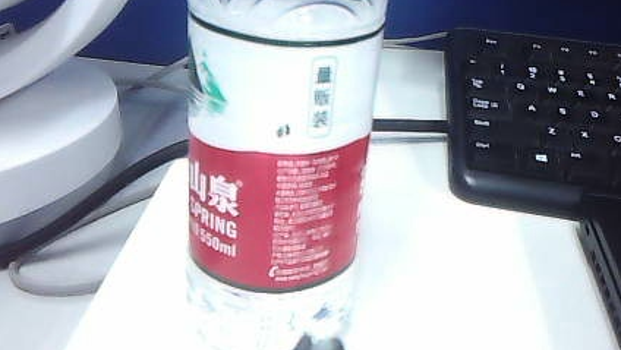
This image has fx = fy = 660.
What's the depth of the white fan near x=12, y=131 in this frame?
A) 67.0 centimeters
B) 35.4 centimeters
B
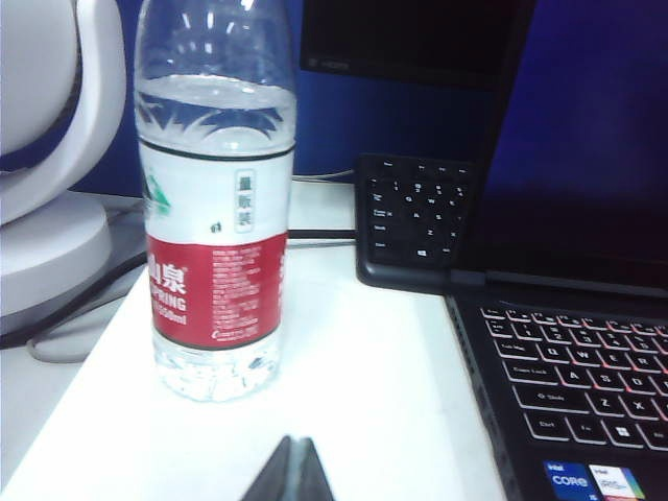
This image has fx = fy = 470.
What's the depth of the white rounded appliance near x=56, y=41 in this frame?
A) 31.9 centimeters
B) 18.1 centimeters
A
